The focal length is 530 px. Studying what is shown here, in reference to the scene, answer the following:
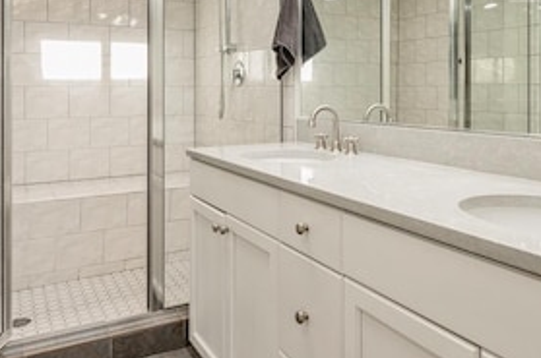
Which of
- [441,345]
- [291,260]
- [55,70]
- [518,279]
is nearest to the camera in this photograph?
[518,279]

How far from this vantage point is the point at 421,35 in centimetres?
187

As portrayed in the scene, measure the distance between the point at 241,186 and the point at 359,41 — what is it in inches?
34.1

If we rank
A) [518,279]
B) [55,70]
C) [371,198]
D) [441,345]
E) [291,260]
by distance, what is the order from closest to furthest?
[518,279] → [441,345] → [371,198] → [291,260] → [55,70]

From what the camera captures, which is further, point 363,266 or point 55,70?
point 55,70

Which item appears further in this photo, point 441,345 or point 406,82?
point 406,82

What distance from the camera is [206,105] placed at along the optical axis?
2.77 metres

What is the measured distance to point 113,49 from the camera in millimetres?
3444

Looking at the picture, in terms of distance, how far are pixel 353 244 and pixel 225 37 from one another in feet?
5.91

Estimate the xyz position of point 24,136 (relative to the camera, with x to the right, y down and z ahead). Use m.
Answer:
(-1.50, -0.28, 3.28)

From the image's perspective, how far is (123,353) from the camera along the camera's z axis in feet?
7.56

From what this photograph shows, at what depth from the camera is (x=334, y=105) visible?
2306mm

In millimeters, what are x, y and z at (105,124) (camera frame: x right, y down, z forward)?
(-1076, -376, 3488)

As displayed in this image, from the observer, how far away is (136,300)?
2.69 m

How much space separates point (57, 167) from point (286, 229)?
7.57 feet

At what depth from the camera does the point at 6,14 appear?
78.6 inches

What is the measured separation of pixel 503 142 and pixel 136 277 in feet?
6.90

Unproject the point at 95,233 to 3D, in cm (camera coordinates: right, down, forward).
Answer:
(-95, 27, 301)

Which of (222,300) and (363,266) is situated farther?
(222,300)

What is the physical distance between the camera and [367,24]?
6.93 feet

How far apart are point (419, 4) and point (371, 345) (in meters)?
1.22

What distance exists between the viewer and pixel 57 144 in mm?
3363

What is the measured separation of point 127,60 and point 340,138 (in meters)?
1.91
